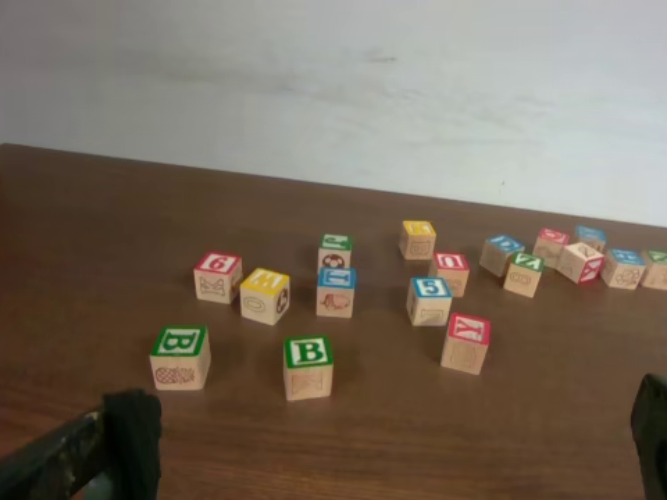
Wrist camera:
grip width for the blue-lettered cube near (336, 279) - 29 millimeters
the block near (179, 354) depth (from camera) - 282 millimeters
the blue-lettered cube near (336, 279)–the block near (179, 354) distance - 133 millimeters
